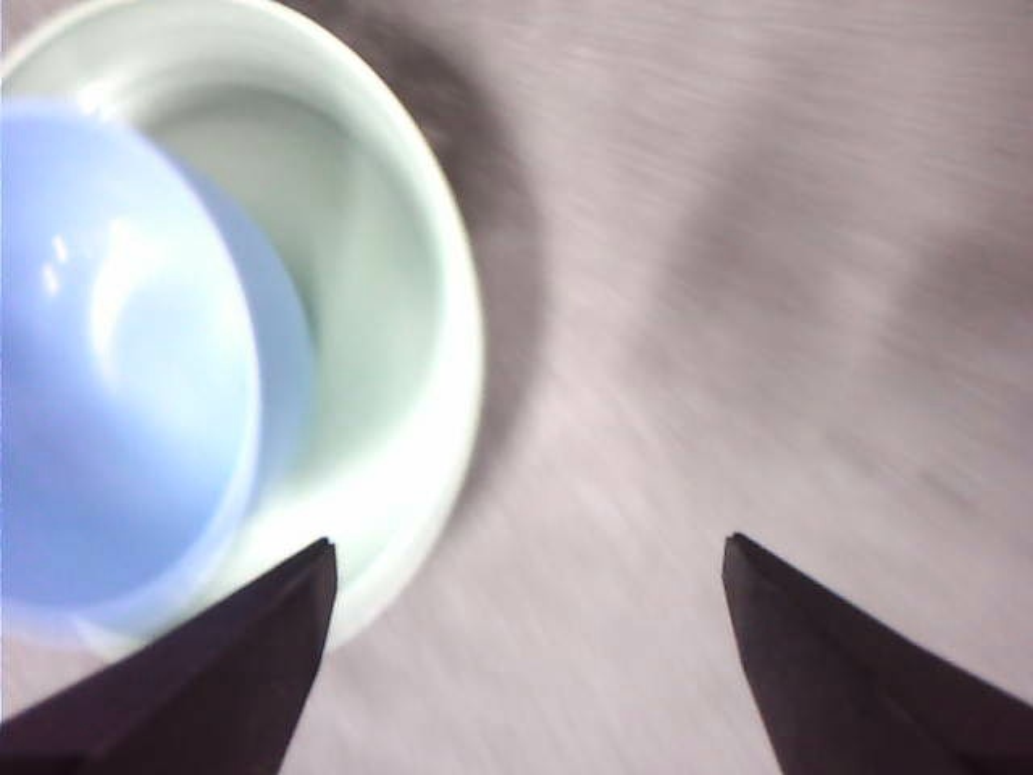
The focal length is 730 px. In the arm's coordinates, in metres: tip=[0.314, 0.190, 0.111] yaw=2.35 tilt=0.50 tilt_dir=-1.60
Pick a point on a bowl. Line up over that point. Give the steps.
Bowl: at (158, 351)
Where the gripper would land: (631, 491)
Error right in the picture ≈ -0.144 m
Error up in the picture ≈ 0.037 m
Picture right, in the arm's axes = (cos(yaw), sin(yaw)) = (cos(2.35), sin(2.35)) = (-0.703, 0.711)
Picture up, in the arm's axes = (-sin(yaw), cos(yaw)) = (-0.711, -0.703)
Move = error right × picture right + error up × picture up = -0.144 × (-0.703, 0.711) + 0.037 × (-0.711, -0.703) = (0.075, -0.128) m
Goal = tip + move = (0.314, 0.190) + (0.075, -0.128) = (0.389, 0.062) m
Distance to move = √(0.075² + (-0.128)²) = 0.148 m
Lined up already (within 0.02 m)? 0.148 ≥ 0.02, so no
